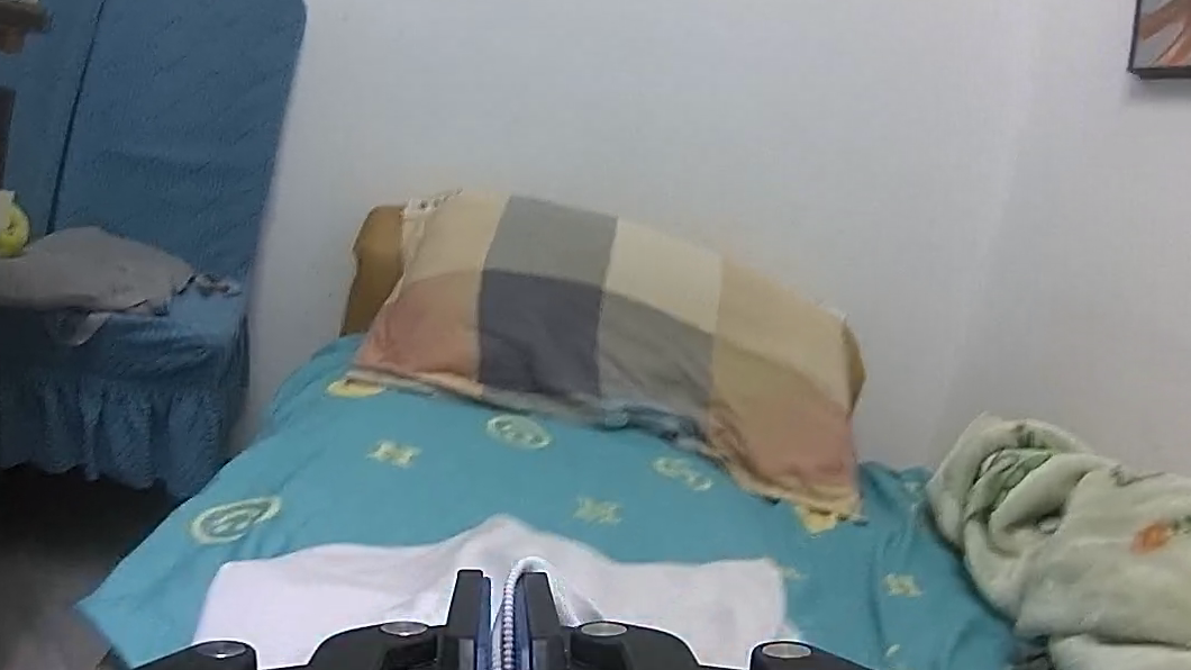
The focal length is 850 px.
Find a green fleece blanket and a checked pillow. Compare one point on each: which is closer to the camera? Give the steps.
Green fleece blanket: at (1167, 596), depth ≈ 49.8 cm
Checked pillow: at (606, 337), depth ≈ 114.6 cm
Comparison: 49.8 < 114.6
Answer: green fleece blanket
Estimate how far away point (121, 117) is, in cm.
124.0
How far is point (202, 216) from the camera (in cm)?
131.5
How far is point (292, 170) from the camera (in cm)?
136.7
